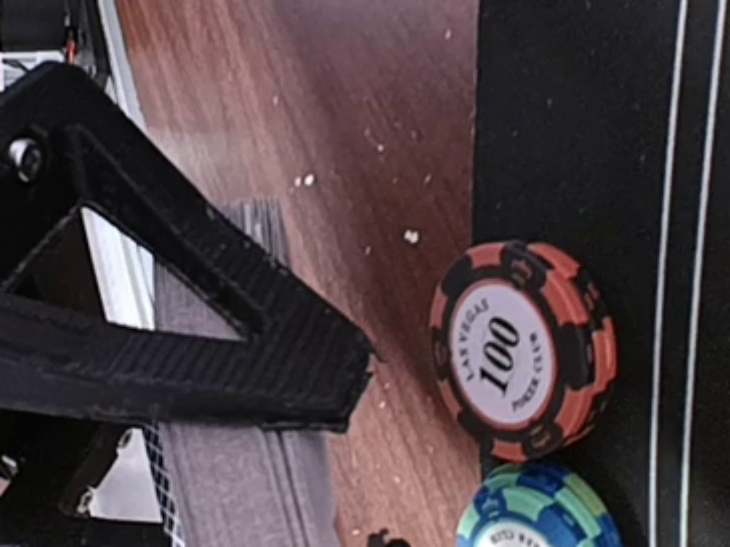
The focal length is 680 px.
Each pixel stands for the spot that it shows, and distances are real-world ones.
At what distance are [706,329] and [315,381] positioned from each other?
5.9 cm

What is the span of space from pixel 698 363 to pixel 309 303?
0.201ft

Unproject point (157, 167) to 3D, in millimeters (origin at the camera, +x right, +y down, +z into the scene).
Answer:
(-35, -18, 110)

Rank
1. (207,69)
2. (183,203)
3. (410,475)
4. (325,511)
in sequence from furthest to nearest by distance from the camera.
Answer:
(207,69) → (410,475) → (183,203) → (325,511)

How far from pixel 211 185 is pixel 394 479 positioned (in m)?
0.14

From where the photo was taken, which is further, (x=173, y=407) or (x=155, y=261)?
(x=155, y=261)

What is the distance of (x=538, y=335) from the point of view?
0.11m

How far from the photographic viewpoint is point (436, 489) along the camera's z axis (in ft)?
0.54

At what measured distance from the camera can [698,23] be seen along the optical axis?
0.09 metres

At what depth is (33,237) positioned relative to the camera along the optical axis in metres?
0.11

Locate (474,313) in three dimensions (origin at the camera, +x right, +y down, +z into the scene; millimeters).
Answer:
(20, 8, 126)

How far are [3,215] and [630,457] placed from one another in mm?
112

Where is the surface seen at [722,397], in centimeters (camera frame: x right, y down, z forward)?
(5.5, 2.0, 9.3)

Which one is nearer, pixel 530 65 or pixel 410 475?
pixel 530 65

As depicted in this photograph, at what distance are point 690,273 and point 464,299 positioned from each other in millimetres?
44

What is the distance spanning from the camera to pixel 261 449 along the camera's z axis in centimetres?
9.0

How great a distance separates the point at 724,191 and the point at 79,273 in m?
0.12

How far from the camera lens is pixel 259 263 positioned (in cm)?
10.5

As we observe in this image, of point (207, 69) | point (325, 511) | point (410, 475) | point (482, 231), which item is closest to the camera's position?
point (325, 511)

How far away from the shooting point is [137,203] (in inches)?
4.23

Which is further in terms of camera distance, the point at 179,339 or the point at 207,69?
the point at 207,69

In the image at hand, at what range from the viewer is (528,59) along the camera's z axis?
118 millimetres

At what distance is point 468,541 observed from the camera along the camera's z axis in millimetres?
133
